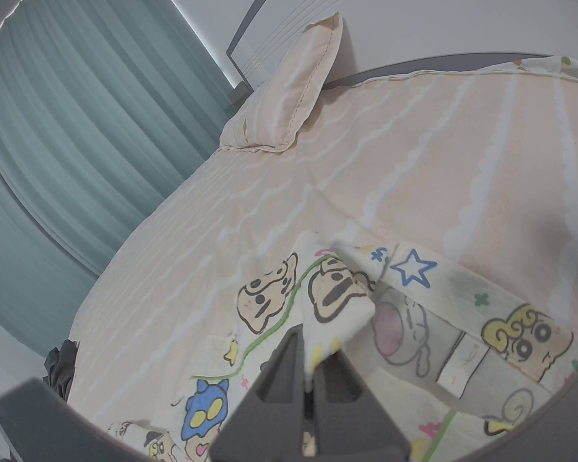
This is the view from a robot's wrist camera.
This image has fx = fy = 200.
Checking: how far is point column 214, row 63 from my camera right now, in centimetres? Roughly 112.4 cm.
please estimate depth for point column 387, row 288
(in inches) Roughly 4.3 in.
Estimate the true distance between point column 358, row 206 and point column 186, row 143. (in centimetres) Roughly 150.6 cm.
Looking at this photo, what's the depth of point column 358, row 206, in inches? Roughly 6.7 in.
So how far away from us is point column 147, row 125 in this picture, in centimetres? Roughly 108.9 cm.
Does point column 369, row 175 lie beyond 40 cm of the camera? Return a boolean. False
